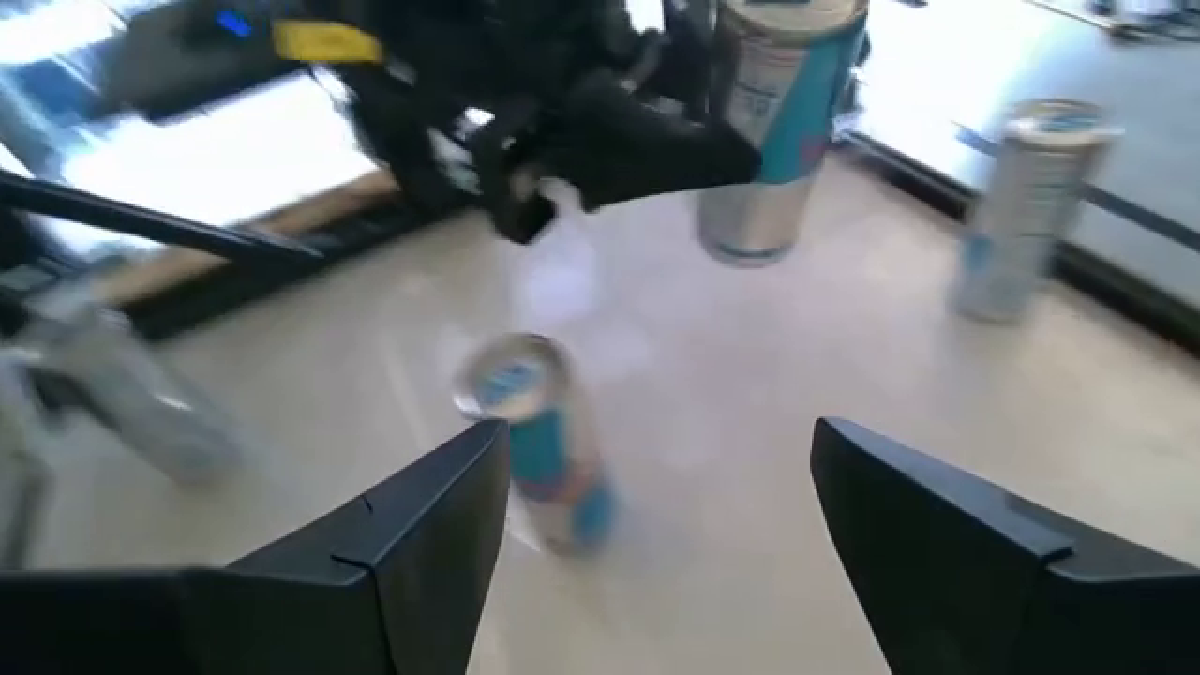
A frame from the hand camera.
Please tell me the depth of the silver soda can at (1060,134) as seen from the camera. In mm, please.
327 mm
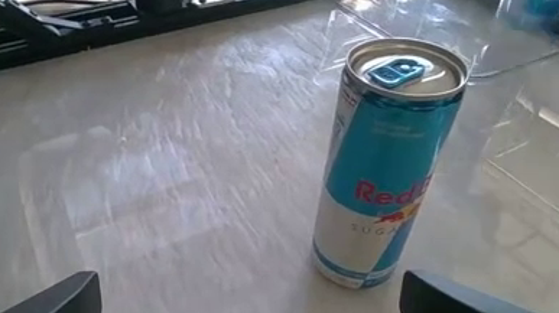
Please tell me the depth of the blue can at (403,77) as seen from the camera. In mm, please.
199 mm
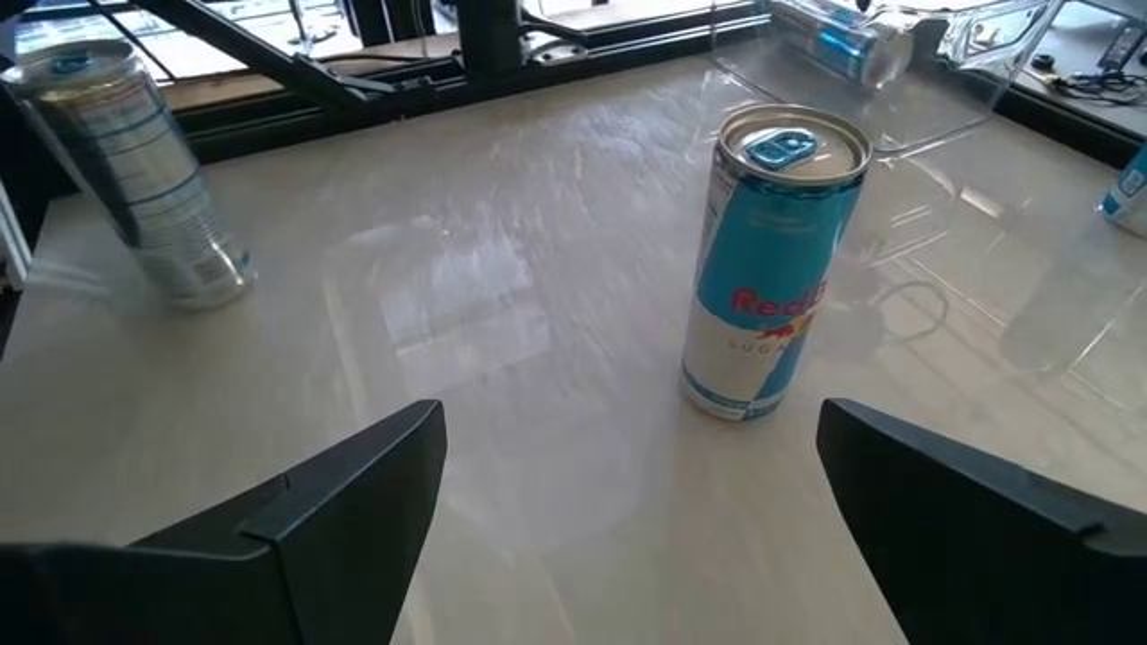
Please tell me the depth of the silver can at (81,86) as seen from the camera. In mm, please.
251 mm
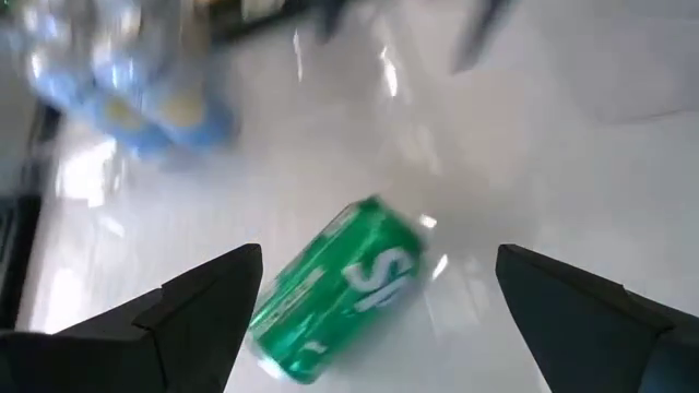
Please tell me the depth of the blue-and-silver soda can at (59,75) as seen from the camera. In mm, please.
280 mm
